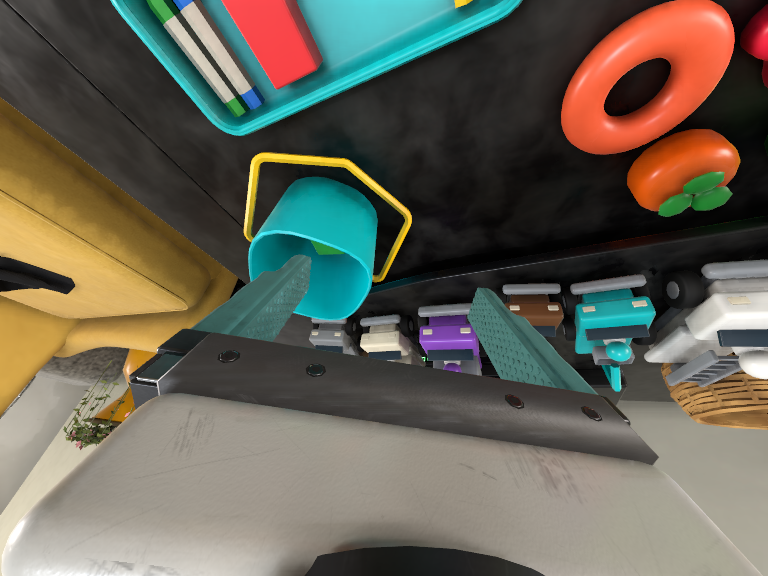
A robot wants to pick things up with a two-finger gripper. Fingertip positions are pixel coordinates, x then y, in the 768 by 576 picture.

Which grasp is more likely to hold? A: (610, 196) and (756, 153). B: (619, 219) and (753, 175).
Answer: A

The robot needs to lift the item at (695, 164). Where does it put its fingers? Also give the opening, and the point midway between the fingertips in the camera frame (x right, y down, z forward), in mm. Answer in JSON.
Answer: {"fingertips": [[614, 193], [757, 140]], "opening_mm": 82, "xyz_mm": [237, -95, 222]}

